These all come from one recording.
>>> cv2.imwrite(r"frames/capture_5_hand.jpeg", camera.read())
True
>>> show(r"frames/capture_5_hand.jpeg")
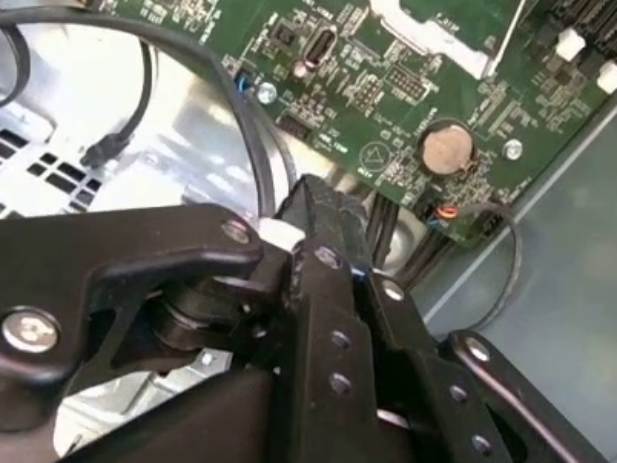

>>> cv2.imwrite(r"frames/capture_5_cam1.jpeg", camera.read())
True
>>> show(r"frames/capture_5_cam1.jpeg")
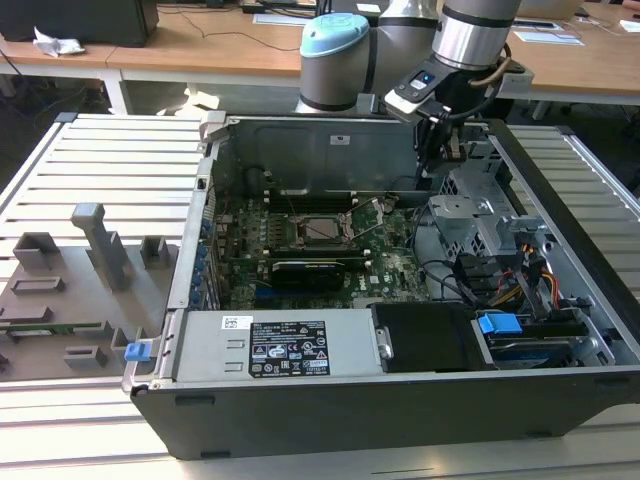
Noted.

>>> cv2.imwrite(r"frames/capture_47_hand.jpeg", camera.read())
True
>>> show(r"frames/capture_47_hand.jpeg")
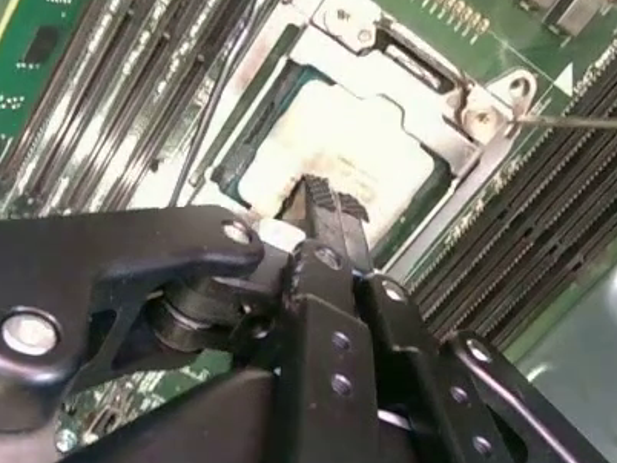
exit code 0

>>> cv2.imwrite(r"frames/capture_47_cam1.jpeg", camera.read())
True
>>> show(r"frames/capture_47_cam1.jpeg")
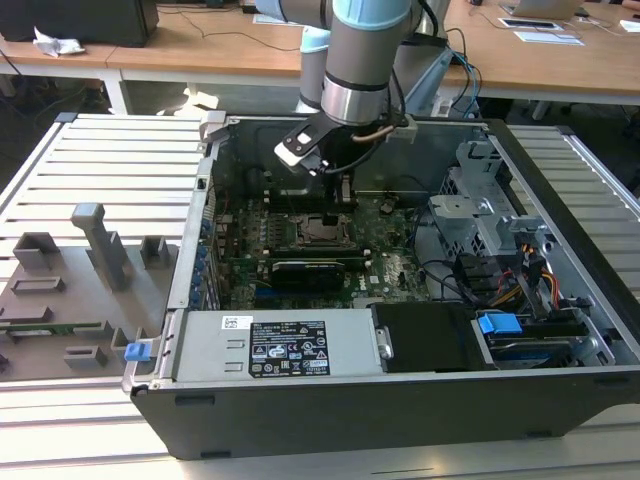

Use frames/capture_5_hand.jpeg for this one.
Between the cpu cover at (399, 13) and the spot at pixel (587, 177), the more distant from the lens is the spot at pixel (587, 177).
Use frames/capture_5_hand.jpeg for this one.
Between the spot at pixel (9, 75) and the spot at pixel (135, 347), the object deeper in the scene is the spot at pixel (9, 75).
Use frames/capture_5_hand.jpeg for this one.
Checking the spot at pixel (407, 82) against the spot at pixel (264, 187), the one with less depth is the spot at pixel (264, 187).
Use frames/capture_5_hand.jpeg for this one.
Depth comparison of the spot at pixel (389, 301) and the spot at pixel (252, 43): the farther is the spot at pixel (252, 43).
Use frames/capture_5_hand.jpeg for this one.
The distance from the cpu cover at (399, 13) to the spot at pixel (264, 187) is 7 cm.
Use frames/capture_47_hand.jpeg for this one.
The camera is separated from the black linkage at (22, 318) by 7 cm.
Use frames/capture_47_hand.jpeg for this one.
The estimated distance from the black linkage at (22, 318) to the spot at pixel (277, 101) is 11 cm.
